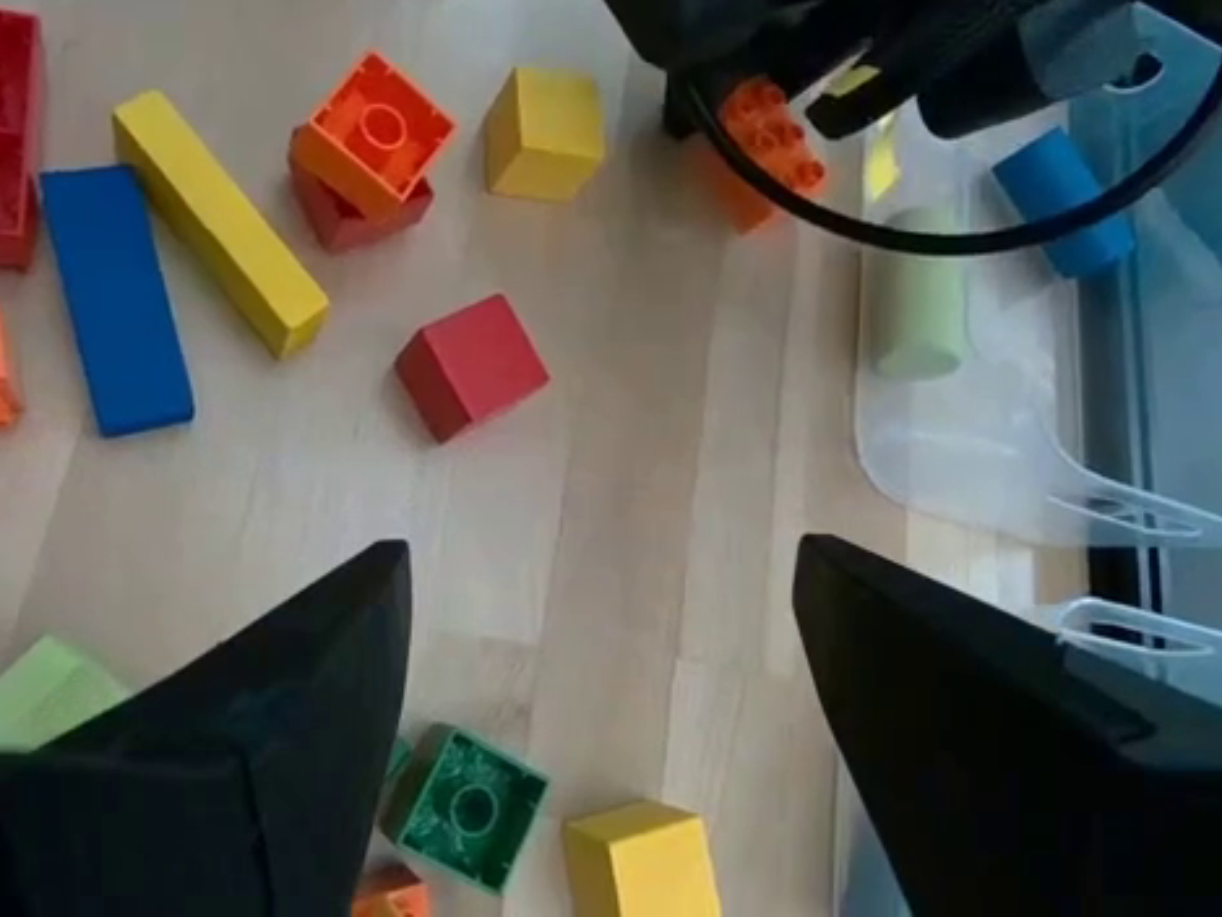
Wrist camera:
Operator: If the blue block at pixel (92, 199) started tipping sideways toward the yellow cube at pixel (545, 126), which side of the blue block at pixel (92, 199), left or right as the camera sees it, would need a brace?
Robot: right
Operator: Pushing the yellow cube at pixel (545, 126) over toward the blue block at pixel (92, 199): left or right, camera view?
Robot: left
